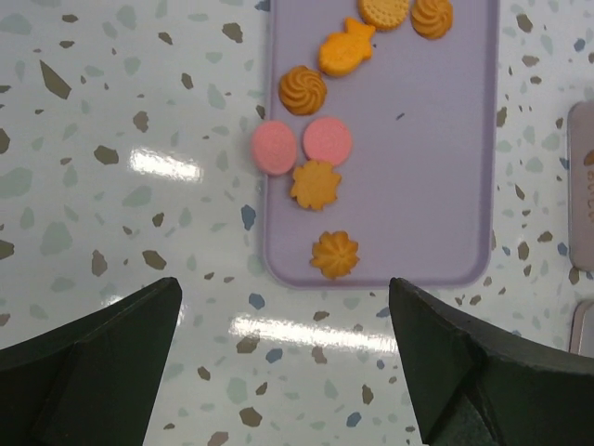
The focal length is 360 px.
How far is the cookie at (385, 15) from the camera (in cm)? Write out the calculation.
Real span: about 4.3 cm
Opposite edges: (360, 15), (406, 15)
Span in the image = 406 - 360 = 46 px
Depth = focal length * real span / span in the image = 360 * 4.3 / 46 = 33.7 cm
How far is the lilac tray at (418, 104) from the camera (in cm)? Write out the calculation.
Real span: about 23.5 cm
Opposite edges: (376, 287), (383, 33)
Span in the image = sqrt((383 - 376)^2 + (287 - 33)^2) = 254 px
Depth = focal length * real span / span in the image = 360 * 23.5 / 254 = 33.3 cm
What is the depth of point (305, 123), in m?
0.318
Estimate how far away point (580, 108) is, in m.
0.370
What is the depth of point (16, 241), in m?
0.275
